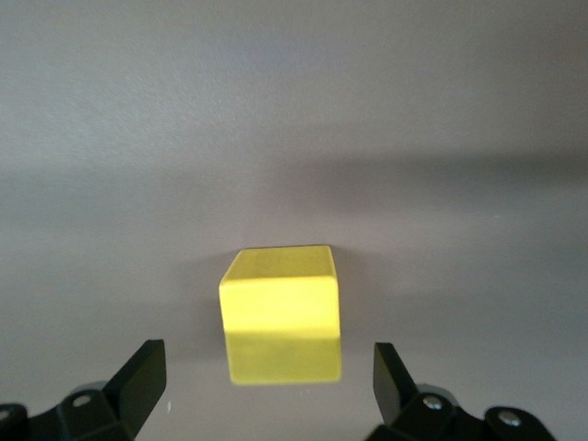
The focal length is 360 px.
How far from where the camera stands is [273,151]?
18.1 cm

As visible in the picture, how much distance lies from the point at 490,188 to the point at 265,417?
0.184m

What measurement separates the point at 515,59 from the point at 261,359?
183 millimetres

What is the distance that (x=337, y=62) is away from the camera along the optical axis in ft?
0.561

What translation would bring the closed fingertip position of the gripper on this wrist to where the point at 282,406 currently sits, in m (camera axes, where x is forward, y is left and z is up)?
(0.050, -0.002, -0.052)

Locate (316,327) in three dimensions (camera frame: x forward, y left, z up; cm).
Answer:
(15.1, -0.9, -4.5)

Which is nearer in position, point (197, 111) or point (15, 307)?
point (197, 111)

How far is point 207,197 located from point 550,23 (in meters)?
0.185

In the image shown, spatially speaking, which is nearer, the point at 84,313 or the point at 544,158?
the point at 544,158

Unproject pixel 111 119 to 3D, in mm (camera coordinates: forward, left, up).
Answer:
(180, 94, 52)

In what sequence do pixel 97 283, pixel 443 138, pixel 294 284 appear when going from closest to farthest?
1. pixel 294 284
2. pixel 443 138
3. pixel 97 283

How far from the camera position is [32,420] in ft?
0.342

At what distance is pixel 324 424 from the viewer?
216 mm

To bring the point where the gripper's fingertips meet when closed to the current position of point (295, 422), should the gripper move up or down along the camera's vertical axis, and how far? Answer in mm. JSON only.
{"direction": "down", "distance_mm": 63}

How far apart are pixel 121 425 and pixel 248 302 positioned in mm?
67

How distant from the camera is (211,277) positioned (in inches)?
7.75

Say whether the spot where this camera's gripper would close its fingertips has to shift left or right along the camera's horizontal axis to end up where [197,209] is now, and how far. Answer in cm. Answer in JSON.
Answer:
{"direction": "left", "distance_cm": 4.1}

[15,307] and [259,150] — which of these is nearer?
[259,150]

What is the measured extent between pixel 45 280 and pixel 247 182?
0.130 meters

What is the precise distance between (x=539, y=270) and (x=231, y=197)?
17.1 cm

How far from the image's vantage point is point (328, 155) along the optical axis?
0.593 feet

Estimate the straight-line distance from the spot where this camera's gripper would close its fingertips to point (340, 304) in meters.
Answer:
0.051

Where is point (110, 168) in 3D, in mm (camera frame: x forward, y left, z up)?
(185, 97, 28)

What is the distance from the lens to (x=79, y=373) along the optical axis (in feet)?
0.697

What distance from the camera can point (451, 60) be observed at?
0.169 m

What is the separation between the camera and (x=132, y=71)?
174mm

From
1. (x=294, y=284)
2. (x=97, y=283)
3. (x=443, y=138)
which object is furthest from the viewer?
(x=97, y=283)
